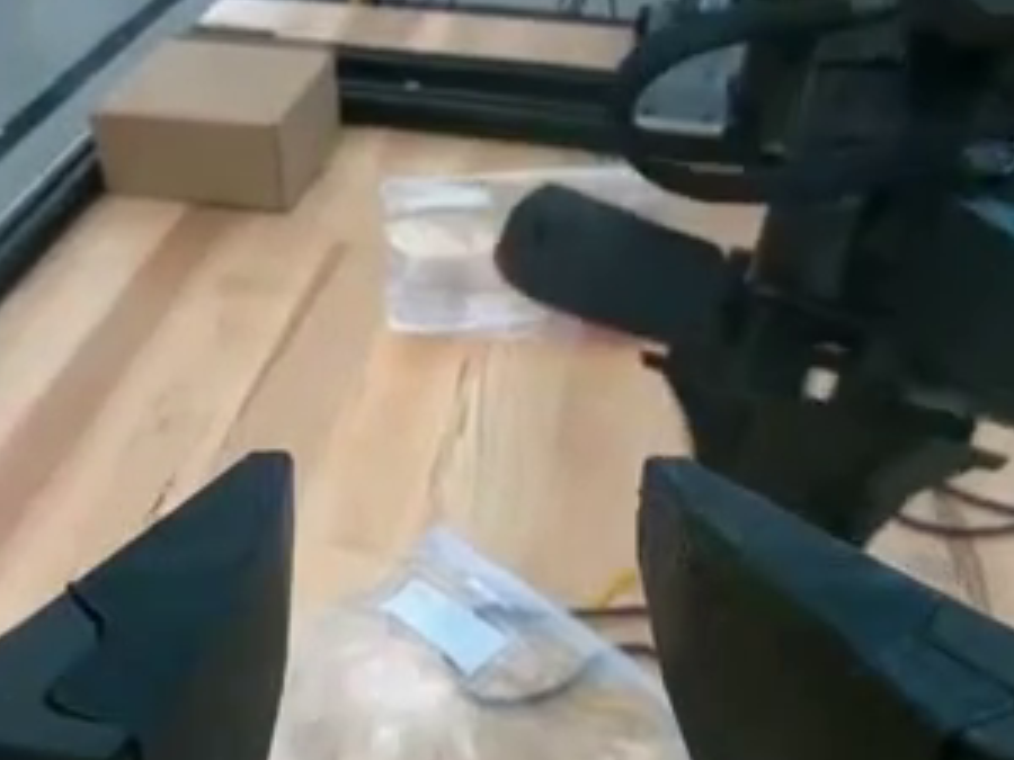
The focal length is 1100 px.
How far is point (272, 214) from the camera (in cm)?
59.2
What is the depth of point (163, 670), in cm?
6.4
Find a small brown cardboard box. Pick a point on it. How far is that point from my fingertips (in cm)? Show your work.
Where the fingertips would meet: at (475, 512), depth ≈ 11.0 cm
Small brown cardboard box: at (218, 119), depth ≈ 57.3 cm
Ahead = object depth - fingertip depth = 57.3 - 11.0 = 46.3 cm
Right of the fingertips ≈ -9.2 cm
Down from the fingertips ≈ -12.4 cm
Distance = sqrt(ahead^2 + right^2 + down^2) = sqrt(46.3^2 + (-9.2)^2 + (-12.4)^2) = 48.8 cm
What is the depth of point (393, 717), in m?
0.348
